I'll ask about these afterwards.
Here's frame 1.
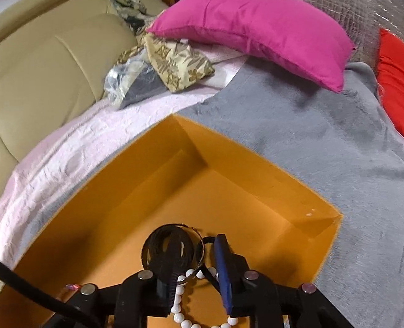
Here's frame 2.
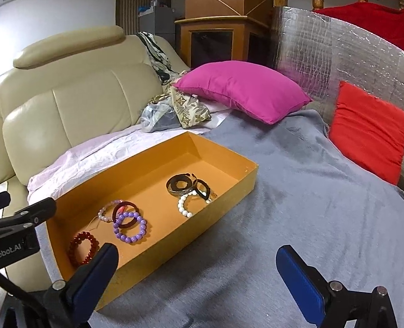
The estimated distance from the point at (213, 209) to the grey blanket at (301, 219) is 18.1 cm.
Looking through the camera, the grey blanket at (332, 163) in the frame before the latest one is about 23.0 cm away.
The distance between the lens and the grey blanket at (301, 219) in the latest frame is 31.8 cm.
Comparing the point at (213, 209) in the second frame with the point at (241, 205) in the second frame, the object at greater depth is the point at (241, 205) in the second frame.
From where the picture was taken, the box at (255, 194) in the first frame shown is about 19.6 cm away.
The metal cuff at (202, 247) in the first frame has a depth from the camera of 15.7 cm.
